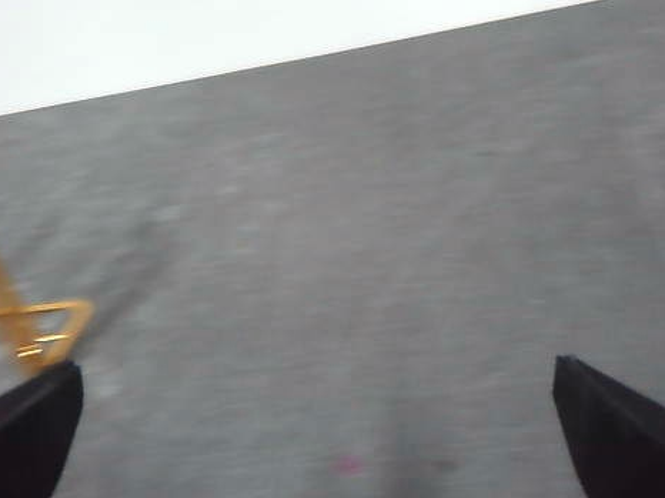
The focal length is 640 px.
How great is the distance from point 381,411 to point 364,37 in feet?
1.64

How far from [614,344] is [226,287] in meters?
0.21

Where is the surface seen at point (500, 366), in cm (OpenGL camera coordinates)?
(7.3, -5.1, -28.6)

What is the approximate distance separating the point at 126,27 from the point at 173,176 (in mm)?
265

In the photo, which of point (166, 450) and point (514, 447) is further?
point (166, 450)

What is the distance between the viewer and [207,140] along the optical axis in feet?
1.84

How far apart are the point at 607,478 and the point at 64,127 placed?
0.67 m

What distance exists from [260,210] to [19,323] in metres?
0.17

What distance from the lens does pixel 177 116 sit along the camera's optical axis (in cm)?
63.1

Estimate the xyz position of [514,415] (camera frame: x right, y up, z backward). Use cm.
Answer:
(7.3, -6.7, -26.3)

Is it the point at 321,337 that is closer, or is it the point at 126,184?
the point at 321,337

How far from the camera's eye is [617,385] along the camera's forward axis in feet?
0.36

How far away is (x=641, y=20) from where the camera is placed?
594mm

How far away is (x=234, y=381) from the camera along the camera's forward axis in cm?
30.9

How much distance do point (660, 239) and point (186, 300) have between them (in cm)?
25.7

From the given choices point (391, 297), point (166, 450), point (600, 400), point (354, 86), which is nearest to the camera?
point (600, 400)

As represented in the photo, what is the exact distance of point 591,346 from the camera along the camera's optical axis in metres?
0.29

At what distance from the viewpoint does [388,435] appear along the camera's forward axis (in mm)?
267

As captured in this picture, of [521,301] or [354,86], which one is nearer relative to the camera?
[521,301]

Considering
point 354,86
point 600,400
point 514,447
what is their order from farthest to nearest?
point 354,86 → point 514,447 → point 600,400

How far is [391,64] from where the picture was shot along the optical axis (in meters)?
0.63

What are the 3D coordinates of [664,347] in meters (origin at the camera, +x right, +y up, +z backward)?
(0.139, -0.041, -0.277)

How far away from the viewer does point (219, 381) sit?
1.021 feet
